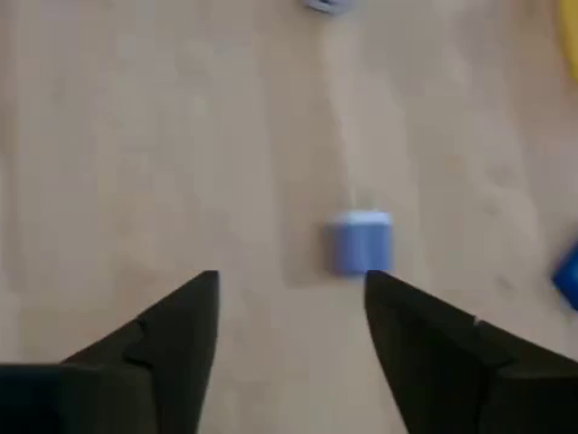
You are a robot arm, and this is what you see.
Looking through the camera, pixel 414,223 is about 10.2 inches away.
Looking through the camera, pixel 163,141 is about 8.6 inches away.
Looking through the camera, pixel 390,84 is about 10.7 inches away.
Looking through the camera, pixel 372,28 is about 10.9 inches away.
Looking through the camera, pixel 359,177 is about 10.0 inches away.
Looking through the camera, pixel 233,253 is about 8.7 inches away.
